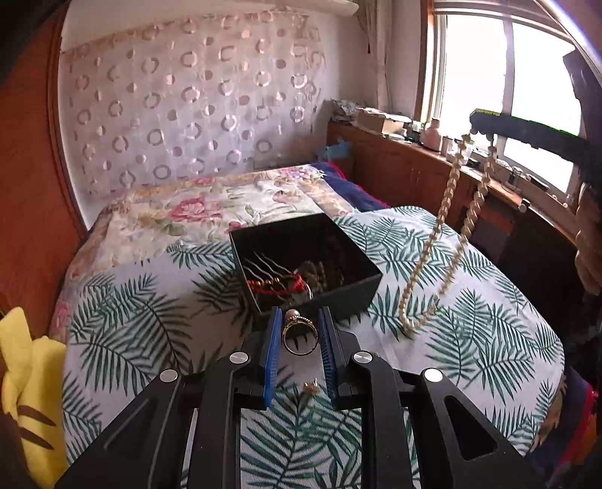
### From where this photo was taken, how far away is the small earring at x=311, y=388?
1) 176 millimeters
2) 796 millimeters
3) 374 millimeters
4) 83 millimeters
1

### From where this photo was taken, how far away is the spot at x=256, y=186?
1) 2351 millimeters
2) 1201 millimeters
2

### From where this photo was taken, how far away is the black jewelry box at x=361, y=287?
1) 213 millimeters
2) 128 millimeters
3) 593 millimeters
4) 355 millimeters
1

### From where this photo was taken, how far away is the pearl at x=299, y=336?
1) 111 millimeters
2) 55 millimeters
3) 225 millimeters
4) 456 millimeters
3

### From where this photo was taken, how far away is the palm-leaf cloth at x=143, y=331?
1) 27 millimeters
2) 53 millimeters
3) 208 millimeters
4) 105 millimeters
3

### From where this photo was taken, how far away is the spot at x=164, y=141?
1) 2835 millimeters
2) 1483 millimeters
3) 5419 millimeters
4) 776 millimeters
2

